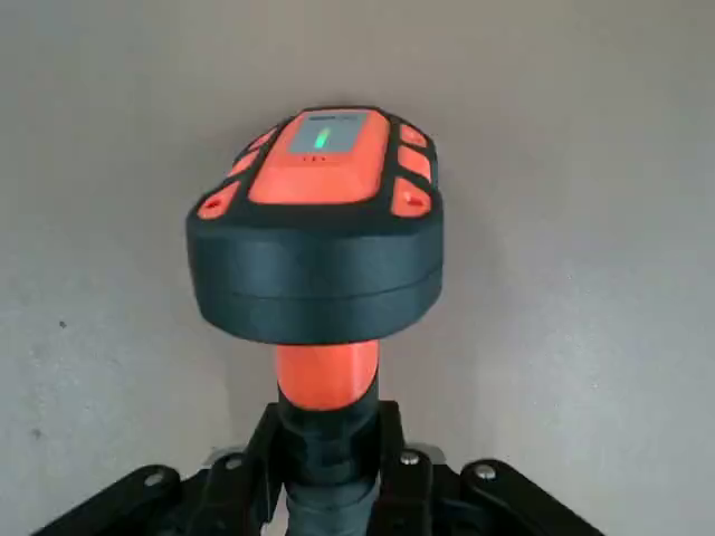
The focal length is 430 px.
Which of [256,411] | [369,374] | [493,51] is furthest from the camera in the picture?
[256,411]

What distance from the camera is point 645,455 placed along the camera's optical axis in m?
0.20

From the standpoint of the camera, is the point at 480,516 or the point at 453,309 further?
the point at 453,309

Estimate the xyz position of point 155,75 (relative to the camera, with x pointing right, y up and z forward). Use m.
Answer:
(-0.086, 0.083, 0.182)

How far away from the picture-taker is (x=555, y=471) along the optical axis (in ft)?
0.68

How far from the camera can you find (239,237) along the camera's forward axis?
9.5 centimetres

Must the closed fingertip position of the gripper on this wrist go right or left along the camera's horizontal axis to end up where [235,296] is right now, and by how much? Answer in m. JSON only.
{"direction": "left", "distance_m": 0.020}

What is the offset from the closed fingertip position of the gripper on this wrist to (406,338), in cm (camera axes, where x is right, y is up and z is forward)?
(3.0, 2.3, 4.2)

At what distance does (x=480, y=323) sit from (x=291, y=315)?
0.12 meters

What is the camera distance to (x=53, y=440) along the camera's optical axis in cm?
20.5

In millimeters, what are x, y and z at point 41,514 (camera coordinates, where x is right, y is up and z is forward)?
(-154, -119, 209)

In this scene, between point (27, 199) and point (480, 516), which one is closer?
point (480, 516)

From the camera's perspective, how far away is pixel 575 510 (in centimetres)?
20.8

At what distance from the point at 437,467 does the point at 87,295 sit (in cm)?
17.1

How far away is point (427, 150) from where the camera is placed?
14.7cm

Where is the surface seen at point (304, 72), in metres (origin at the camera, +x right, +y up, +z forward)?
(-0.023, 0.084, 0.182)

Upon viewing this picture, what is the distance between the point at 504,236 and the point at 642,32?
101 millimetres

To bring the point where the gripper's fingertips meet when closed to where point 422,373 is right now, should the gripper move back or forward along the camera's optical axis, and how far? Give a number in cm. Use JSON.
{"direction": "forward", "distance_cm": 4.4}

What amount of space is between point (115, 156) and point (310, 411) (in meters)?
0.14

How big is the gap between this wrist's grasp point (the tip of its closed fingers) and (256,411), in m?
0.06

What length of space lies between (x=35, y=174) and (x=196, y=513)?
0.580 feet

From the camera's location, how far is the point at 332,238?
94 mm

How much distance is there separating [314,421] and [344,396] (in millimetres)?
12

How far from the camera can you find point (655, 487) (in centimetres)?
20.6

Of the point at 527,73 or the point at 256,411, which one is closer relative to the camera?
the point at 527,73

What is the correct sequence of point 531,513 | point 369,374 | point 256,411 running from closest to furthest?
1. point 531,513
2. point 369,374
3. point 256,411

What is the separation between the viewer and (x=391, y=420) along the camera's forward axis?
0.13m
